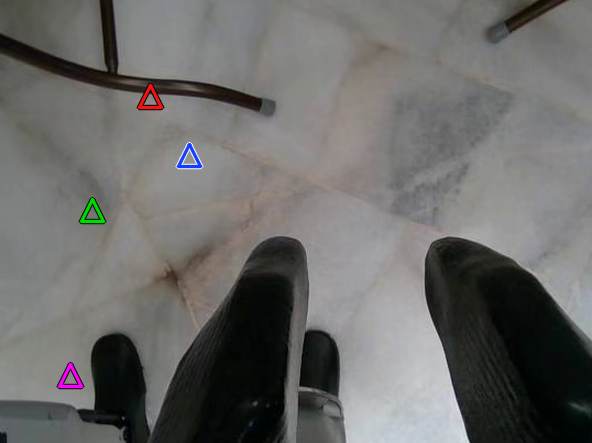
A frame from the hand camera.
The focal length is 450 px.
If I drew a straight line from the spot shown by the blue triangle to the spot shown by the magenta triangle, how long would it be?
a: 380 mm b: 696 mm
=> a: 380 mm
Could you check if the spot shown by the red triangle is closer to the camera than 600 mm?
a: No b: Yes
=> a: No
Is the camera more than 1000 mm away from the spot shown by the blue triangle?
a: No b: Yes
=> a: No
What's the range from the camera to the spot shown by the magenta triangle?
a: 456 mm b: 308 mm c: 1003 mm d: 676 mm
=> d: 676 mm
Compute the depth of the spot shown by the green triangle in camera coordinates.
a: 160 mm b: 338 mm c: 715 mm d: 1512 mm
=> c: 715 mm
